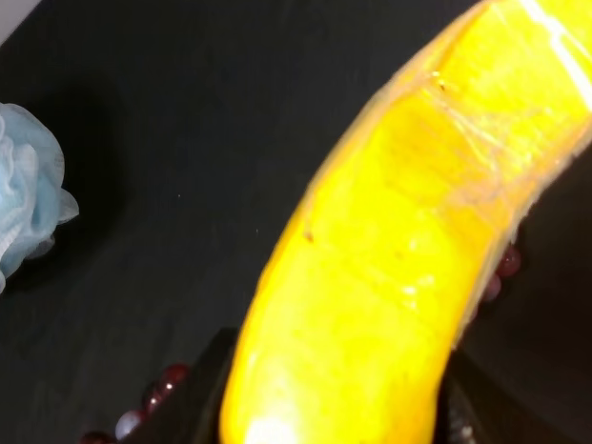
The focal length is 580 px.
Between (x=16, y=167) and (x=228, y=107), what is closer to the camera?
(x=16, y=167)

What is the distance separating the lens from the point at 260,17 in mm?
368

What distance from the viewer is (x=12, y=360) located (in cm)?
31.4

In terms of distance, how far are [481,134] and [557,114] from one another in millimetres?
13

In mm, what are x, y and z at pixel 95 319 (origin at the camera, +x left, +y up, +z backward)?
(108, -53, -315)

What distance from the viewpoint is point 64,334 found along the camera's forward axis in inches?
12.38

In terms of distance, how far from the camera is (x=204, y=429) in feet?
0.250

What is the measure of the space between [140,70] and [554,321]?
0.278 m

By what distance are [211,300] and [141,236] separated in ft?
0.186

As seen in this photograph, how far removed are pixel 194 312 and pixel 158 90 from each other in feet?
0.465

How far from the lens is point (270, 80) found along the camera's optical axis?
350 mm

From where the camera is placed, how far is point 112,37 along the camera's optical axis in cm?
37.6

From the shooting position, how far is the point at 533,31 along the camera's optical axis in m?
0.089

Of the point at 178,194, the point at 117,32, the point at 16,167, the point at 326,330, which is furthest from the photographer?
the point at 117,32

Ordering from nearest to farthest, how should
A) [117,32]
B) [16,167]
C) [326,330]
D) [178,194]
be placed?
[326,330], [16,167], [178,194], [117,32]

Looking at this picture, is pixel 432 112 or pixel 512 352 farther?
pixel 512 352

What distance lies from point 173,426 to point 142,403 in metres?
0.238

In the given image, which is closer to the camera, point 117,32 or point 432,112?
point 432,112

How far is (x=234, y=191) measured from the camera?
327 millimetres

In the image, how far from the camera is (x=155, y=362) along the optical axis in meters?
0.302

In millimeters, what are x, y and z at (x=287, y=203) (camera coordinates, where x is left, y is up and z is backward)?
(5, 10, -320)

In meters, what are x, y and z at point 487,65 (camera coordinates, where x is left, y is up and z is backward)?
(-0.029, 0.024, -0.088)
